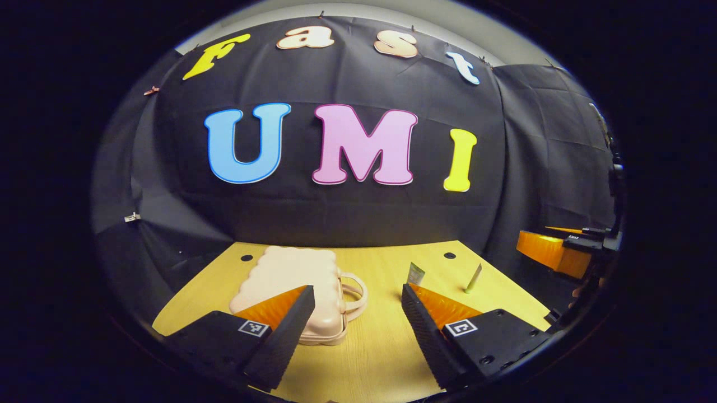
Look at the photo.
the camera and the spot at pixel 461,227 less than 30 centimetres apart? No
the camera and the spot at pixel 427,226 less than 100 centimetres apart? Yes
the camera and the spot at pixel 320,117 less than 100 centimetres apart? Yes
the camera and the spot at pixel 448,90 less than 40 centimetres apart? No
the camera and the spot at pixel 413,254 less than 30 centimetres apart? No
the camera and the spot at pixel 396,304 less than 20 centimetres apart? No
